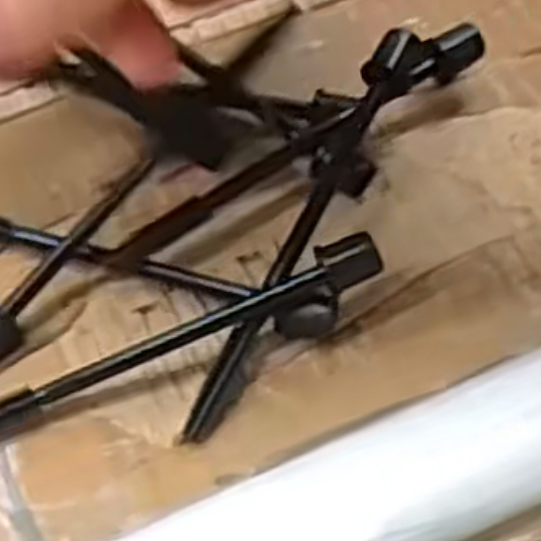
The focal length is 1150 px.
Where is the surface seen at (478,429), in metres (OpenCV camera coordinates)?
(0.039, 0.030, 0.219)

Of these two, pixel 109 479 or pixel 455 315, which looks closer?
pixel 109 479

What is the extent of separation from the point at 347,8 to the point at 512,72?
1.70 inches

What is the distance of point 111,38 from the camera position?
226mm

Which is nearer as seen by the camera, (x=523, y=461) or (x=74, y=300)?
(x=523, y=461)

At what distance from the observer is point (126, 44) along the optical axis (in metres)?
0.23

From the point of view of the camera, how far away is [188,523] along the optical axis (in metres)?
0.21

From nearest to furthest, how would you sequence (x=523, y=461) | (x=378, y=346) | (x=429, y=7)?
(x=523, y=461)
(x=378, y=346)
(x=429, y=7)

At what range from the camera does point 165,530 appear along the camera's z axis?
0.688 ft

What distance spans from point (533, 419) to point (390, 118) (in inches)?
3.58

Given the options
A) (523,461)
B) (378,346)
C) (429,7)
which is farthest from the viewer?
(429,7)

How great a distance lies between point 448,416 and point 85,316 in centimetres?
8.0

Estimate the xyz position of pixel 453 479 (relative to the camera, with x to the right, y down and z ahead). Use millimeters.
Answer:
(33, 38, 213)

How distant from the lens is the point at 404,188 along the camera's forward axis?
10.54 inches

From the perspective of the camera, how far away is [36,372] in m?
0.24

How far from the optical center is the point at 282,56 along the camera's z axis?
0.29 m

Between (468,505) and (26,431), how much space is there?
0.09 meters

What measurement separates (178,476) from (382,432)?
0.134 ft

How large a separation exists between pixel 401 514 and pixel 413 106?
0.363 feet

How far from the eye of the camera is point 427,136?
276 mm

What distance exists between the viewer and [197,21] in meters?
0.30

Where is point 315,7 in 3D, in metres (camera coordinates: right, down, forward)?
(0.011, -0.065, 0.295)

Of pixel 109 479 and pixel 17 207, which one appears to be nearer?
pixel 109 479
